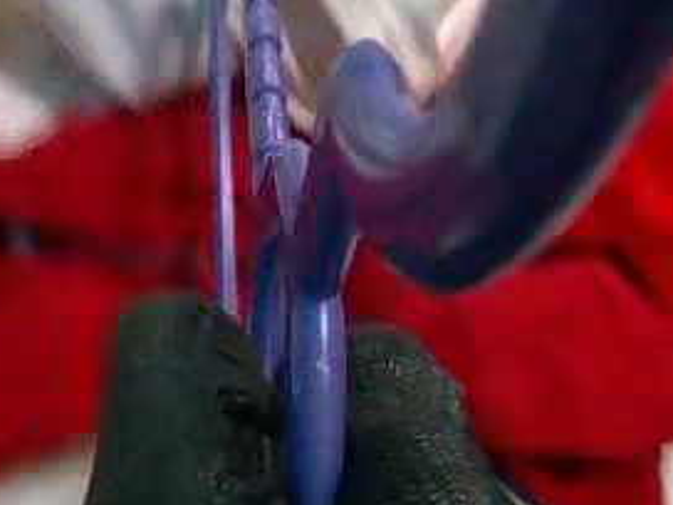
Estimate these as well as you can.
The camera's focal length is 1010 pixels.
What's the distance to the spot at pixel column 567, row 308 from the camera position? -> 29 cm.
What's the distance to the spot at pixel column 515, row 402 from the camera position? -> 27 cm.
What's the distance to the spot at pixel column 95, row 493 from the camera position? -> 7 cm.
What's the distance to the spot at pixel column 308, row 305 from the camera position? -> 7 cm.
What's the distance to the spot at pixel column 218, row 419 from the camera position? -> 7 cm.
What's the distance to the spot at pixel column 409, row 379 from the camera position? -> 8 cm.
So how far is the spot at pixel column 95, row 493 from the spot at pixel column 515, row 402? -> 22 cm.
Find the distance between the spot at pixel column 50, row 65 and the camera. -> 30 cm.
